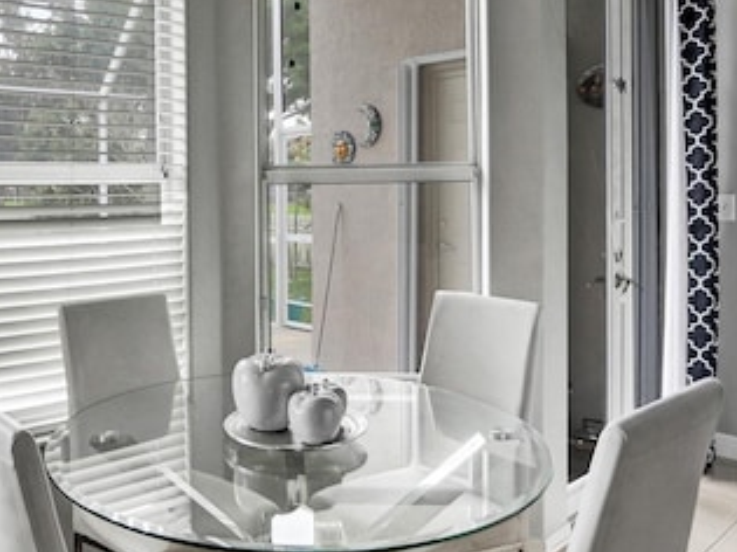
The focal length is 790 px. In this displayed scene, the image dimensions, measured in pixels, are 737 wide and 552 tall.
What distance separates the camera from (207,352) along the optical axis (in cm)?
282

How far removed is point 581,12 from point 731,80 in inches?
39.8

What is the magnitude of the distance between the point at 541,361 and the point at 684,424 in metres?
1.62

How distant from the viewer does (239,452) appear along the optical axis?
1816 millimetres

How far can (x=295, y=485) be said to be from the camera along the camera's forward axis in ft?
5.42

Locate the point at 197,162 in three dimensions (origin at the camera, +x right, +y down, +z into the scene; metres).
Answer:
(-0.61, -0.40, 2.71)

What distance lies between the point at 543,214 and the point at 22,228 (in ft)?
5.91

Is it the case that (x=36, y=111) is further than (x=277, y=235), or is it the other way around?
(x=277, y=235)

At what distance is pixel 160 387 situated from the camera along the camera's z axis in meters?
2.30

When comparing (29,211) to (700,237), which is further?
(700,237)

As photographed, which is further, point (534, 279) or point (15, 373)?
point (534, 279)

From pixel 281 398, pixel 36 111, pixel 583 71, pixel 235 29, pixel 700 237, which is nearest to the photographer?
pixel 281 398

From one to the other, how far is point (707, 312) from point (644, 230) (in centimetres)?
52

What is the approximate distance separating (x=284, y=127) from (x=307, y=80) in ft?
0.64

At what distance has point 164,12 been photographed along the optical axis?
8.56 feet

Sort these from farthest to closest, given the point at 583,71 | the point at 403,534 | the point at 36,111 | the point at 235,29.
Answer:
the point at 583,71 > the point at 235,29 > the point at 36,111 > the point at 403,534

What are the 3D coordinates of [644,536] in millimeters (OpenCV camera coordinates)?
(424, 407, 1379)

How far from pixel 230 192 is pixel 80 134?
0.60 metres

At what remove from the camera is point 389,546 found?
1407 mm

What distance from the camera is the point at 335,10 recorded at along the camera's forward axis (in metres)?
2.89

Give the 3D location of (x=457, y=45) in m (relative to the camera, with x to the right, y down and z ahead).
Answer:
(0.32, -0.86, 2.95)

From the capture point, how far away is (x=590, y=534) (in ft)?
4.27

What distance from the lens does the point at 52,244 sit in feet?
7.95
